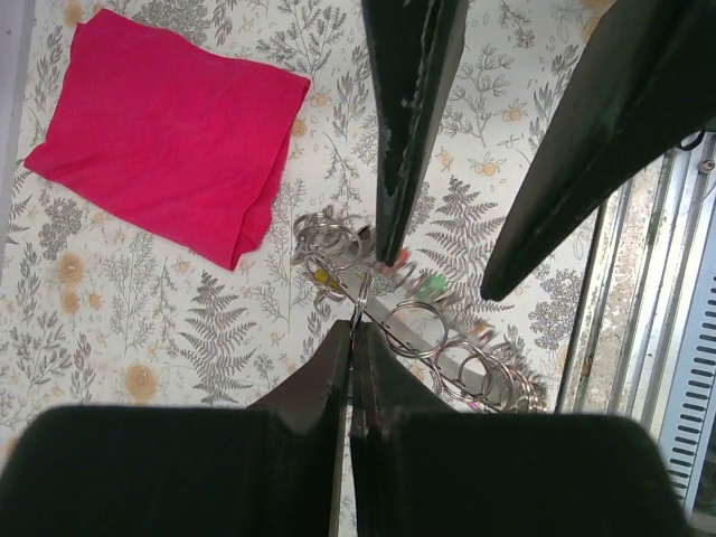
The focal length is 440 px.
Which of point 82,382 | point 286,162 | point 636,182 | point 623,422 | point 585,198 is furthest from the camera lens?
point 82,382

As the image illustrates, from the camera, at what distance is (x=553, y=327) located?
1.395ft

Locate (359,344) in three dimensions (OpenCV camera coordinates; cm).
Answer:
(0.0, 1.9, 11.7)

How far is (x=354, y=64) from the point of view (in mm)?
461

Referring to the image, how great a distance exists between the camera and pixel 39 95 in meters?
0.552

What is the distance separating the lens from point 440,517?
0.094 feet

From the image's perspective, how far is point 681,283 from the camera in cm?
39.9

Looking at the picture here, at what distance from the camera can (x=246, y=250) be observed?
1.603ft

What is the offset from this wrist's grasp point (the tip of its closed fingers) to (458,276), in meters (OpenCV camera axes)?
(0.103, -0.016, 0.294)

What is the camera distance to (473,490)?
0.098 feet

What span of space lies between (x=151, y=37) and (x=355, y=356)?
541mm

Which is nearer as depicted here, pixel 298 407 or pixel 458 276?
pixel 298 407

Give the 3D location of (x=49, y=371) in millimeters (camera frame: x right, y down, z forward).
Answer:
(-405, 127, 559)

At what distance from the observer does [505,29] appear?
427 mm

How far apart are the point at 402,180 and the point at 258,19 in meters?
0.496

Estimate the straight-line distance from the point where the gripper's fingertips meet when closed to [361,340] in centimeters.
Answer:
3.1

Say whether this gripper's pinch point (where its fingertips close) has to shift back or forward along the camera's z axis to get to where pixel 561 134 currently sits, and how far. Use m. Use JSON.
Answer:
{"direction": "back", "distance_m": 0.068}

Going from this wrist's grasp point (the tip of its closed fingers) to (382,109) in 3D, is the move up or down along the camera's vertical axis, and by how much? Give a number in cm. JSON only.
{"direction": "up", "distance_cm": 4.7}

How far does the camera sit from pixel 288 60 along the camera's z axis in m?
0.477

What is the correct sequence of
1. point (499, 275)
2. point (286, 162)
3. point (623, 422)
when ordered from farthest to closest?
point (286, 162) → point (499, 275) → point (623, 422)

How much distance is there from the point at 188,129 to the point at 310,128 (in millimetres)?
139

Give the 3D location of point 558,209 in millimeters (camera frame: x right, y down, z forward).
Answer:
(36, -12, 78)

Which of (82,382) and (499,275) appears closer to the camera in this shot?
(499,275)

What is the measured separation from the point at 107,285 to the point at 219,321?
0.523 ft

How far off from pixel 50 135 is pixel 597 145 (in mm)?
630

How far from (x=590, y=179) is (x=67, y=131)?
0.614 metres

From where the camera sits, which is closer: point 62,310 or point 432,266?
point 432,266
